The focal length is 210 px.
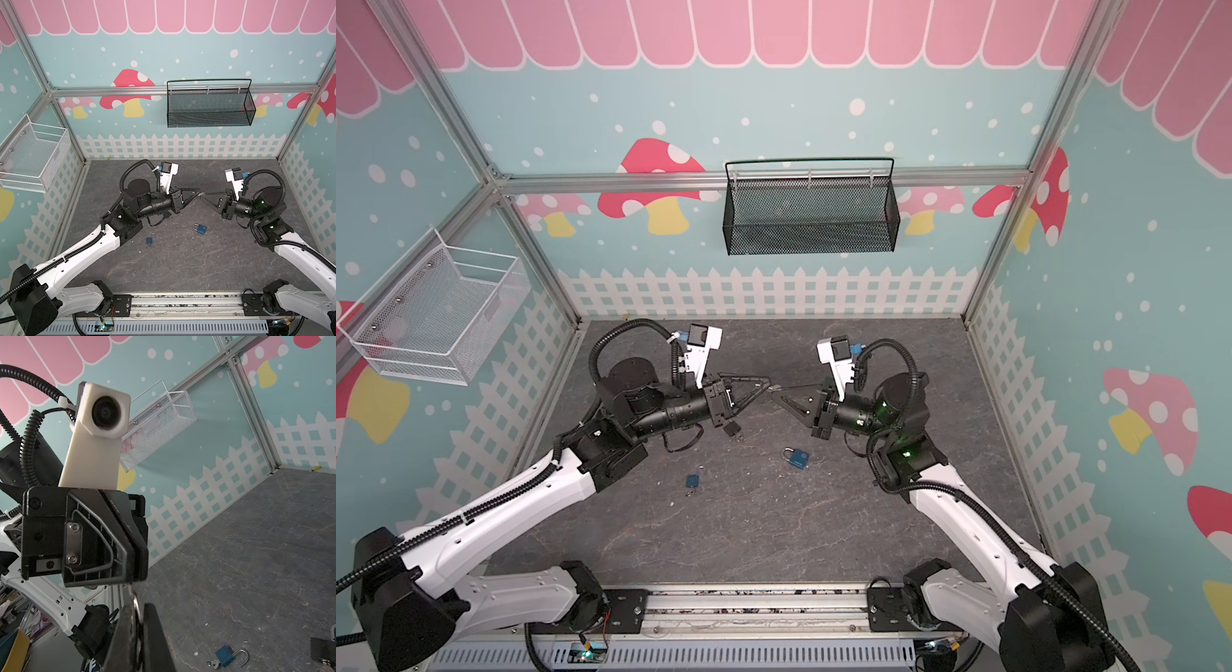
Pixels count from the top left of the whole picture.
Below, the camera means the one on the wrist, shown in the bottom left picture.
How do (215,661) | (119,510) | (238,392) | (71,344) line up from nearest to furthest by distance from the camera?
(119,510)
(215,661)
(71,344)
(238,392)

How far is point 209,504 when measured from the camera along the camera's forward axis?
85.0 centimetres

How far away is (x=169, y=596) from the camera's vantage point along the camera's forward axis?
59.2cm

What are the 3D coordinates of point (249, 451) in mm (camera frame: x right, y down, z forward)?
(304, -191, 846)

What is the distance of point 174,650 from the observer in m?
0.459

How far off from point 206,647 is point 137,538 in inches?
16.60

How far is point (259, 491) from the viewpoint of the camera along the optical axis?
0.762m

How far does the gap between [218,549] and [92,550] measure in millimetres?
546

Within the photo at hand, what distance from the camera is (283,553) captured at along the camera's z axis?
518 millimetres

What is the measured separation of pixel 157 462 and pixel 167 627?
0.486 meters

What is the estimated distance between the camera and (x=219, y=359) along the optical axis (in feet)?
2.300

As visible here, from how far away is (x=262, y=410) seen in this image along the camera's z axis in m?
0.780

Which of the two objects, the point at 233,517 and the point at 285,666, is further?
the point at 233,517

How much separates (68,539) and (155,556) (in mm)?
718

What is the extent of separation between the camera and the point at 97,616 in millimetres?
451

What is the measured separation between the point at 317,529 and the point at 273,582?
0.530 ft

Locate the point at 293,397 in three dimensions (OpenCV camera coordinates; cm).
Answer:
(35.5, -29.0, 65.2)

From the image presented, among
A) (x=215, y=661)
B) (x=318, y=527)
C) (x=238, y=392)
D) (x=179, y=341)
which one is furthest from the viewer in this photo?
(x=238, y=392)

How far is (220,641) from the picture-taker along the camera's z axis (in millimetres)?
431

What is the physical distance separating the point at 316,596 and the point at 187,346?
0.724m

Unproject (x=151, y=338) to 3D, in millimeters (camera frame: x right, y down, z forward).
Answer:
(-57, -493, 650)

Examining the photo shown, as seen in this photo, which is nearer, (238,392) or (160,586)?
(160,586)

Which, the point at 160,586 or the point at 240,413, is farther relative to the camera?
the point at 240,413
